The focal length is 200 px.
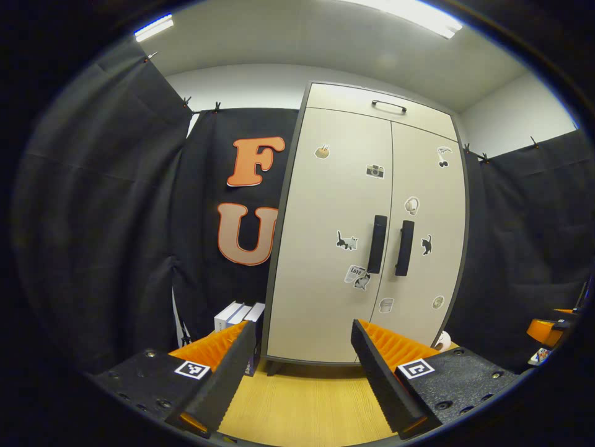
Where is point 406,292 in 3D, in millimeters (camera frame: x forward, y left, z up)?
(450, -297, -213)

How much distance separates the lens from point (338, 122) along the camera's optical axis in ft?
1.616

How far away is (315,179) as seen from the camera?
0.481 meters

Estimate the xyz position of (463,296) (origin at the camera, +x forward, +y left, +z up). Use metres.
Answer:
(0.795, -0.993, -0.493)

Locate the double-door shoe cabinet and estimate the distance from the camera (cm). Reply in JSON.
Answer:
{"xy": [367, 230], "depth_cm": 46.5}

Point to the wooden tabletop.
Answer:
(306, 403)

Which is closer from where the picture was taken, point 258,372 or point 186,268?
point 258,372

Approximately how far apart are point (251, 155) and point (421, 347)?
42.53 inches

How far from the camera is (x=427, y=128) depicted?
0.479 meters

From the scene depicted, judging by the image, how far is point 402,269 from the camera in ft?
1.377

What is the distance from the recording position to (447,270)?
446 millimetres

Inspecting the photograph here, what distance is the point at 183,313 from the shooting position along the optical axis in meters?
0.929

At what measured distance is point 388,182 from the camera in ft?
1.545

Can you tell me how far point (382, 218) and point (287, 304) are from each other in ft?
1.102

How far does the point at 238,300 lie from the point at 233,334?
97.2 centimetres

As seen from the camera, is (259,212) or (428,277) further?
(259,212)

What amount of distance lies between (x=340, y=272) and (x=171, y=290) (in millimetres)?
966

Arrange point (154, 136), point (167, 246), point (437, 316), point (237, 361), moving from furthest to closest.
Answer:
1. point (167, 246)
2. point (154, 136)
3. point (437, 316)
4. point (237, 361)

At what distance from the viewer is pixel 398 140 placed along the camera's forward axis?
47.9 cm
